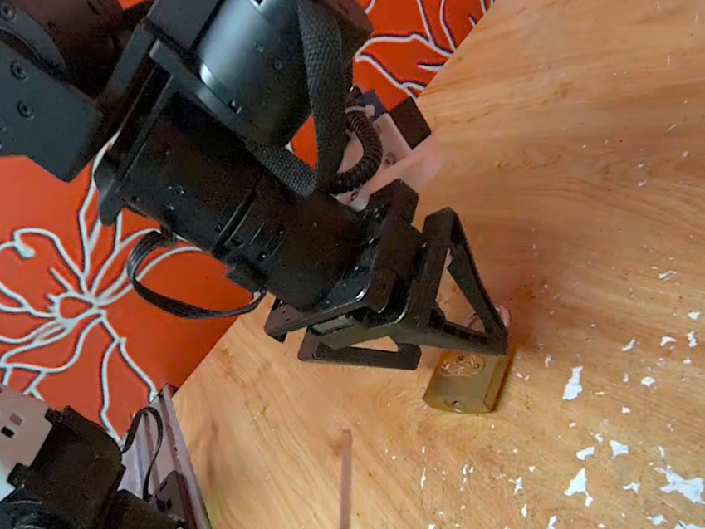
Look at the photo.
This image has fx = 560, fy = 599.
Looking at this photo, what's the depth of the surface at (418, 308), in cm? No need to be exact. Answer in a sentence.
Measured from the camera, the surface at (418, 308) is 26 centimeters away.
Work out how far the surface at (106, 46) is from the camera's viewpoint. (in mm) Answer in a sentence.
The surface at (106, 46) sits 234 millimeters from the camera.
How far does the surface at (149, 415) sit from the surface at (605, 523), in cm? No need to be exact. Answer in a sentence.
The straight-line distance between the surface at (605, 523) and the surface at (149, 415) is 60 centimeters.
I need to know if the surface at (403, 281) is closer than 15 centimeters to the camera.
Nope.
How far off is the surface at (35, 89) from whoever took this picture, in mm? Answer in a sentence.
From the lens, the surface at (35, 89) is about 204 millimeters away.
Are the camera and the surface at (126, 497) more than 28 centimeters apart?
Yep.
